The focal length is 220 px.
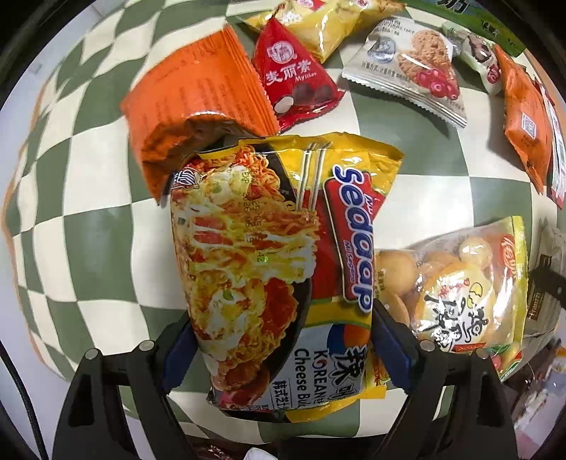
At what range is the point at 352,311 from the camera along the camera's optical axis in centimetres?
8.4

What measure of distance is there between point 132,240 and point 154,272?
0.04 meters

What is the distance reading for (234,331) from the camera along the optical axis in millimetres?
81

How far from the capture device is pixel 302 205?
0.282 feet

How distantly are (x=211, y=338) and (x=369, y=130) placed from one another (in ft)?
0.55

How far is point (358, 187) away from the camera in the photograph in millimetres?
89

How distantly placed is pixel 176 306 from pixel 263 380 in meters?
0.10

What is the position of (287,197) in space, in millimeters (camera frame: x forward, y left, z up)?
(86, 0, 17)

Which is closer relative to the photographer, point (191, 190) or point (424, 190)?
point (191, 190)

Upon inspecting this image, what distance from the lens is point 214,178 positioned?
0.286ft

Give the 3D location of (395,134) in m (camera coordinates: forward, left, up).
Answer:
(0.141, -0.085, 0.083)

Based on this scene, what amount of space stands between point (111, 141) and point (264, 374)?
0.812ft

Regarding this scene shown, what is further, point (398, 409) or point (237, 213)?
point (398, 409)

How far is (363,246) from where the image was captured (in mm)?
87

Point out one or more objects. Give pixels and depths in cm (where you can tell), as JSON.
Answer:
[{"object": "noodle pack", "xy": [276, 268], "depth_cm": 8.5}, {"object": "checked cloth", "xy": [88, 219]}]

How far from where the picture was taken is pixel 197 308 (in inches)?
3.23

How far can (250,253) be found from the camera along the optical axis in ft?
0.28

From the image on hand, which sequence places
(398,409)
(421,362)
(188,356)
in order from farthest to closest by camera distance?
(398,409)
(188,356)
(421,362)
